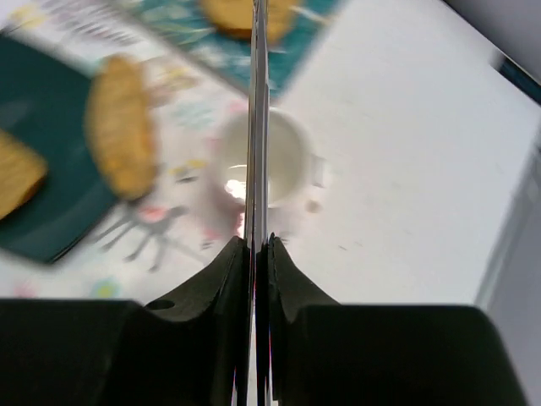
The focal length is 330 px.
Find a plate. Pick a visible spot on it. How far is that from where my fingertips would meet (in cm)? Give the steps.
Where the fingertips would meet: pixel (256, 244), depth: about 14.9 cm
Plate: pixel (44, 93), depth: about 31.7 cm
Forward = object depth - fingertip depth = 31.7 - 14.9 = 16.8 cm
Right of the fingertips: about -21.3 cm
Down from the fingertips: about -12.7 cm
Total distance = sqrt(forward^2 + right^2 + down^2) = sqrt(16.8^2 + (-21.3)^2 + (-12.7)^2) = 30.0 cm
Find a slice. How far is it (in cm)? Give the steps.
Location: (121, 141)
Opposite edges: (111, 57), (127, 199)
Apparent size = sqrt((127 - 111)^2 + (199 - 57)^2) = 143 px
Actual size: about 13.0 cm
Depth = focal length * actual size / apparent size = 330 * 13.0 / 143 = 30.0 cm
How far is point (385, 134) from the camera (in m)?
0.426
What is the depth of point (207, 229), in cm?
35.1
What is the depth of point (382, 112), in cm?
42.9
